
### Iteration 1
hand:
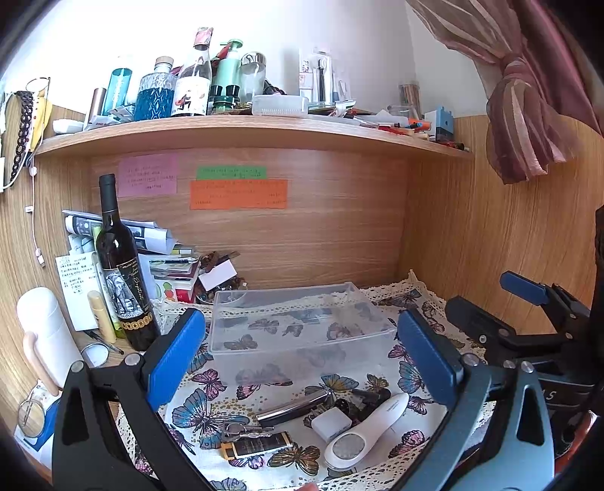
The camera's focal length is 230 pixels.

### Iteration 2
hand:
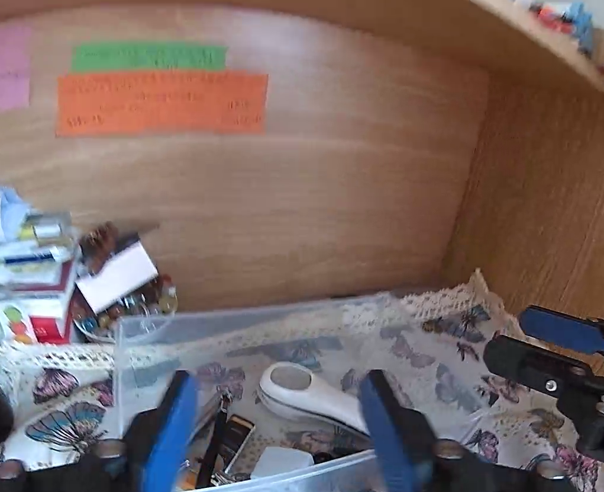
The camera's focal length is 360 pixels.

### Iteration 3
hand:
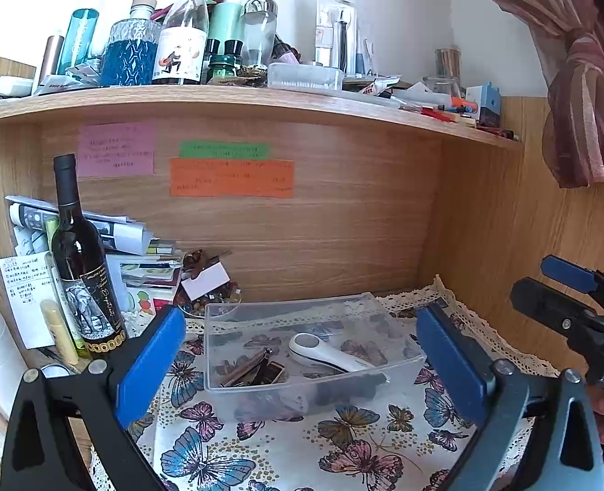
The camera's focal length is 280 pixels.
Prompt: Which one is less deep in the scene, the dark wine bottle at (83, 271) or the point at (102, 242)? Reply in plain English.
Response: Of the dark wine bottle at (83, 271) and the point at (102, 242), the camera is closer to the dark wine bottle at (83, 271).

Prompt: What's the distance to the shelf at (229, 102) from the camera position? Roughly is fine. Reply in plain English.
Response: From where the picture was taken, the shelf at (229, 102) is about 8 inches away.

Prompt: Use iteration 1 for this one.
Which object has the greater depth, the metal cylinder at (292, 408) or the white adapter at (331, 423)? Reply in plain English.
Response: Comparing the white adapter at (331, 423) and the metal cylinder at (292, 408), the more distant object is the metal cylinder.

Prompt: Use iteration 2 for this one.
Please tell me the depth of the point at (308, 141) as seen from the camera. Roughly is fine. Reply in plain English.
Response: The point at (308, 141) sits 15 inches from the camera.

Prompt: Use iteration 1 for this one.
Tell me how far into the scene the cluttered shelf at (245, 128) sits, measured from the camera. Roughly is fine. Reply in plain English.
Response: Seen from the camera, the cluttered shelf at (245, 128) lies at a depth of 10 inches.

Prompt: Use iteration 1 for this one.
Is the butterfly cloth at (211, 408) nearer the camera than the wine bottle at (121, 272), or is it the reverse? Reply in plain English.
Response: Depth-wise, of the butterfly cloth at (211, 408) and the wine bottle at (121, 272), the nearer is the butterfly cloth.

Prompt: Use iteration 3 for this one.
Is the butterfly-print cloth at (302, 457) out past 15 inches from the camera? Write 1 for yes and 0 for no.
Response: 0

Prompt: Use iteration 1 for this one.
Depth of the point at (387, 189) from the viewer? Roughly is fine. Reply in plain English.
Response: The point at (387, 189) has a depth from the camera of 21 inches.

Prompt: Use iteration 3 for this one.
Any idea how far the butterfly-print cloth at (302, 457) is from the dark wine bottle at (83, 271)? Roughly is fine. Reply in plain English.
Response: The segment joining the butterfly-print cloth at (302, 457) and the dark wine bottle at (83, 271) has a length of 12 inches.

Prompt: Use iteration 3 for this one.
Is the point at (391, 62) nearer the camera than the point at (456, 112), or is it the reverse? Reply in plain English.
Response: Between the point at (391, 62) and the point at (456, 112), the one that comes first in depth is the point at (456, 112).

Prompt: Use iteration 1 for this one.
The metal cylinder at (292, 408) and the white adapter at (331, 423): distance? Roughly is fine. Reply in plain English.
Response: The direct distance between the metal cylinder at (292, 408) and the white adapter at (331, 423) works out to 2 inches.

